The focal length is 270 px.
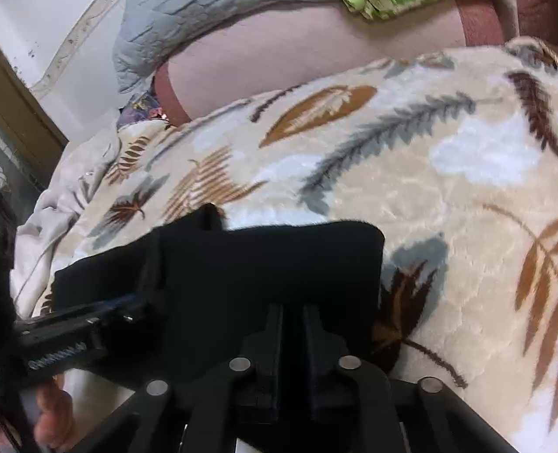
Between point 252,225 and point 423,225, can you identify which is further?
point 252,225

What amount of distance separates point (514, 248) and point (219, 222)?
0.223 meters

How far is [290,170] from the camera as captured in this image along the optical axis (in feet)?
0.849

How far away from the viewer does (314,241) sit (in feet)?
0.468

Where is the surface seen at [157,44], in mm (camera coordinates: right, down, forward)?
(-281, -422, 471)

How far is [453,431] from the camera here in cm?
4.4

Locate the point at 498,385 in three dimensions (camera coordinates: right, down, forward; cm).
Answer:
(10.7, 7.6, 8.1)

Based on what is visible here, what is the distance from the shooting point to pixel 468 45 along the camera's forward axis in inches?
12.06

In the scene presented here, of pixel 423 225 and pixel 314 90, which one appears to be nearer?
pixel 423 225

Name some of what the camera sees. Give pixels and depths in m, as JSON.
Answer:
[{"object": "pants", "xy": [283, 256], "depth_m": 0.146}]

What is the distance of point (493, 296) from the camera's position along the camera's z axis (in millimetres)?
109

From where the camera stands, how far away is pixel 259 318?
0.137 metres

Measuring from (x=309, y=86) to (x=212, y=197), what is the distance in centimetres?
25.6

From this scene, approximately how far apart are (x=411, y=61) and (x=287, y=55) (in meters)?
0.227

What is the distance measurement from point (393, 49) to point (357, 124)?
0.831 ft

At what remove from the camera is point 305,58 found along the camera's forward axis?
43.3 centimetres

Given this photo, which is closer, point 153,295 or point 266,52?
point 153,295

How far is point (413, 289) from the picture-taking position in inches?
5.48
